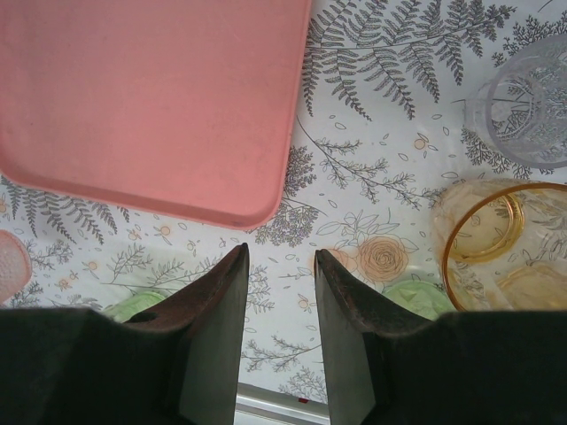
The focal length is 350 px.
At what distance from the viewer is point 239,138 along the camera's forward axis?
272 mm

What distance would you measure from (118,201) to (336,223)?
18.8cm

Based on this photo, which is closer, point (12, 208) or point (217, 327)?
point (217, 327)

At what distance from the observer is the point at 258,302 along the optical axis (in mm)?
306

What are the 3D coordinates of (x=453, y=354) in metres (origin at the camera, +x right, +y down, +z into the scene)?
(0.017, 0.014, 0.034)

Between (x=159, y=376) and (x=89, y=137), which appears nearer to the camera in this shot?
(x=159, y=376)

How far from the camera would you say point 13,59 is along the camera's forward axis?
0.29m

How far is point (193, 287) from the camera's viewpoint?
9.7 cm

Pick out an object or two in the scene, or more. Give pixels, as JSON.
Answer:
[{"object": "amber glass", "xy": [506, 248]}]

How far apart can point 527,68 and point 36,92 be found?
0.38 m

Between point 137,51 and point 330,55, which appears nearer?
point 330,55

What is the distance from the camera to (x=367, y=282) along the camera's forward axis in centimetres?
28.4

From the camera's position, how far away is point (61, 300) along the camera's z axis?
0.35 metres

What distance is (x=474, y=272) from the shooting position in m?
0.26

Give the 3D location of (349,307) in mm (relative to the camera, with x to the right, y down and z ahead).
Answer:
(15, 23, 82)

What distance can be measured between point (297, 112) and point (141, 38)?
5.29 inches

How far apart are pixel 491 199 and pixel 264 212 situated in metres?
0.16

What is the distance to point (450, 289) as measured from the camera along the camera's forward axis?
0.597 feet
